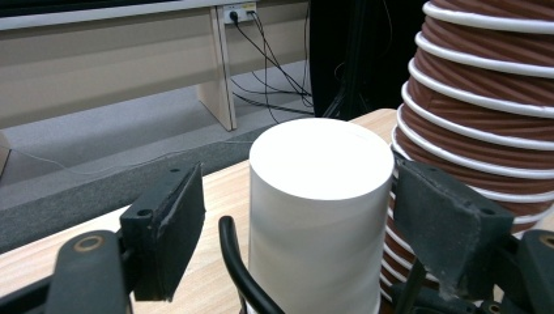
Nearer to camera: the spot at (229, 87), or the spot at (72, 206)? The spot at (72, 206)
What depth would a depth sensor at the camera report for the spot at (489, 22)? 101 millimetres
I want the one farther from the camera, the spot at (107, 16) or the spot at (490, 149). The spot at (107, 16)
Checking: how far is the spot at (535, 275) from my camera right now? 54 millimetres
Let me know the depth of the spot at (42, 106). 1172 millimetres
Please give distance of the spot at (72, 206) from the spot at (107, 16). 814 millimetres
